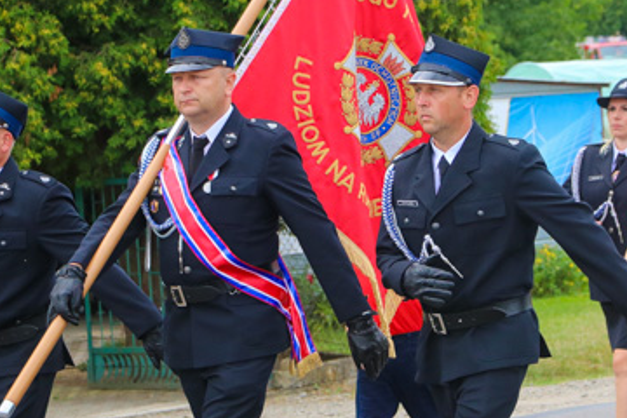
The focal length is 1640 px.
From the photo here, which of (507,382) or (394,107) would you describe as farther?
(394,107)

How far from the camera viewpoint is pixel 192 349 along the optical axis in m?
5.94

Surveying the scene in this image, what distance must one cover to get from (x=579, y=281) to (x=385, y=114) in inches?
593

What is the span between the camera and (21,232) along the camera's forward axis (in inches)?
262

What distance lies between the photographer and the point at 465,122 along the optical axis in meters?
5.92

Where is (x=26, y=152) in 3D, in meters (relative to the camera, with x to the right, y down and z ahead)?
(-2.44, -0.48, 14.39)

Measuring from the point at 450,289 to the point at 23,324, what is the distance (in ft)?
6.38

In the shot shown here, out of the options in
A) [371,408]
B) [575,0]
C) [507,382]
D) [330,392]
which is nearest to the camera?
[507,382]

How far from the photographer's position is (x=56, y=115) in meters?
14.8

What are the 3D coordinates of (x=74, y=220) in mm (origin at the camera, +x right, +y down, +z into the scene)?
(-964, 49, 6760)

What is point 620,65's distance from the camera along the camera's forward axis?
31.0 m

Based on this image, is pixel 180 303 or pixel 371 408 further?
pixel 371 408

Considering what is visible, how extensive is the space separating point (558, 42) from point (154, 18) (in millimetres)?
27151

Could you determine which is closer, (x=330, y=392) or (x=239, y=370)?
(x=239, y=370)

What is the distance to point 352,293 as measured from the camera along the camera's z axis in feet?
19.1

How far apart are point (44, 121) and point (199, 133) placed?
877cm

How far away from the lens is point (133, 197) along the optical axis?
6205 millimetres

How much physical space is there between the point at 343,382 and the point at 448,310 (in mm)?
8349

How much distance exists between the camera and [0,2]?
14441mm

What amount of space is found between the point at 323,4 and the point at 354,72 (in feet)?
1.83

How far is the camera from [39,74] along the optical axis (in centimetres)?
1434

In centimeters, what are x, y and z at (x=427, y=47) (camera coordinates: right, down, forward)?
(41, -58, 588)

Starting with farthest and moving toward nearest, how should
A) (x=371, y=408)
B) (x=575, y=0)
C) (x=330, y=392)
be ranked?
(x=575, y=0) → (x=330, y=392) → (x=371, y=408)
